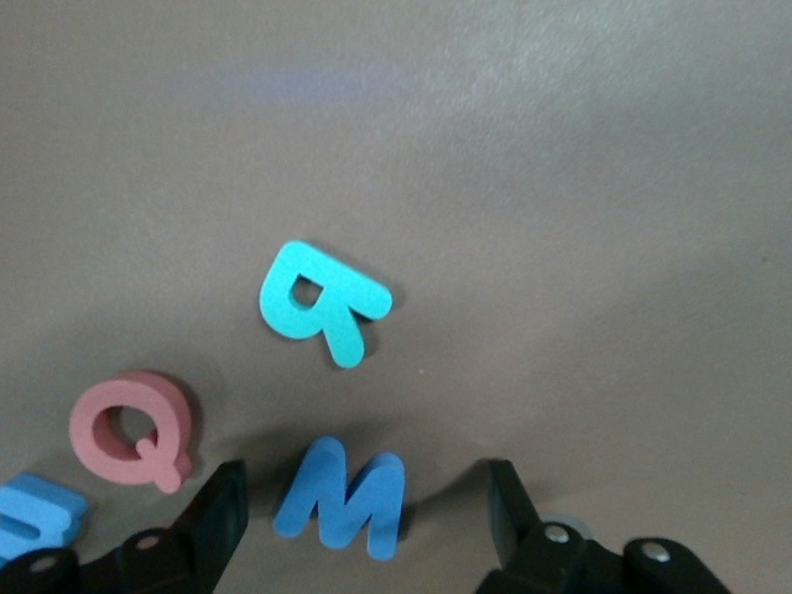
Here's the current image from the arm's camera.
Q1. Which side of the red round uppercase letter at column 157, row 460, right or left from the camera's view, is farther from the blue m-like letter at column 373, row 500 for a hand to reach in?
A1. left

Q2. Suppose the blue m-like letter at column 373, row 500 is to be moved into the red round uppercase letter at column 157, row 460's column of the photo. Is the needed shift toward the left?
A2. yes

